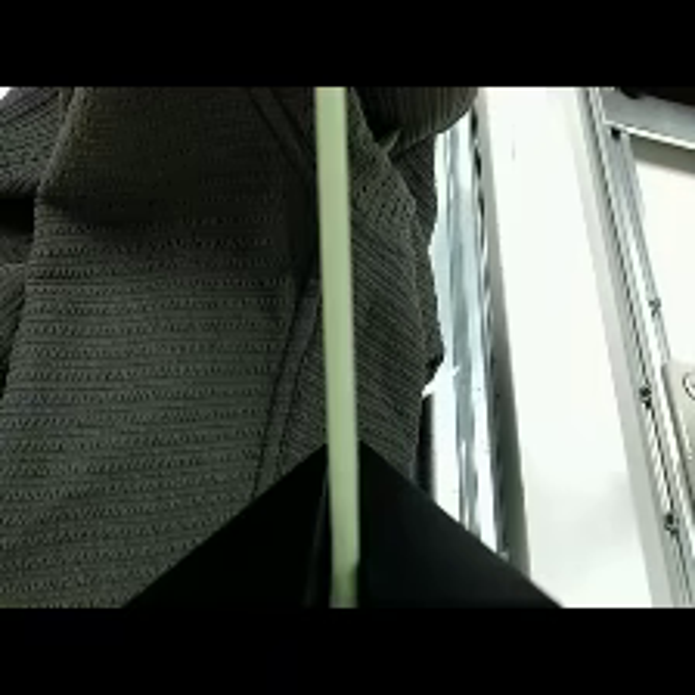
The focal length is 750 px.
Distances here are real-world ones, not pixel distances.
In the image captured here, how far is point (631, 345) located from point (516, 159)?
130 mm

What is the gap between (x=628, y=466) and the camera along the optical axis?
0.351 metres

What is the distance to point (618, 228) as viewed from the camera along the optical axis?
1.390ft

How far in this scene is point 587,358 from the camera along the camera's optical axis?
1.237 ft

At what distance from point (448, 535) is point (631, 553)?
28.8 centimetres

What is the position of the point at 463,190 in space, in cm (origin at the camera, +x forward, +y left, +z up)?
(41.6, -7.8, 9.4)

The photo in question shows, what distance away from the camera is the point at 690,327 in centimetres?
39.9

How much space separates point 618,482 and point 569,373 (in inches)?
2.26

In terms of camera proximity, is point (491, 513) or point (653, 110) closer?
point (491, 513)

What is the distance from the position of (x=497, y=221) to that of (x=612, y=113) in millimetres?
127

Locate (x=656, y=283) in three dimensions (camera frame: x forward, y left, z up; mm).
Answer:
(407, -181, 42)

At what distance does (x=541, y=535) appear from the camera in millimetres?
322

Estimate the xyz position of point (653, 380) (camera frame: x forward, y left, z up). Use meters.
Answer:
(0.373, -0.164, -0.010)

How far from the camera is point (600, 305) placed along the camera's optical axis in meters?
0.397

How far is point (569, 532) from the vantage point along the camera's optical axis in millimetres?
326

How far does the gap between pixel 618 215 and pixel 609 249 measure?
0.026 meters

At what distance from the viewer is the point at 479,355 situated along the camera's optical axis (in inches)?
14.30

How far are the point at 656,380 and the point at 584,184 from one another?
5.28 inches

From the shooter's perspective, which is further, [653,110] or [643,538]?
[653,110]

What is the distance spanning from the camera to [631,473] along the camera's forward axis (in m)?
0.349
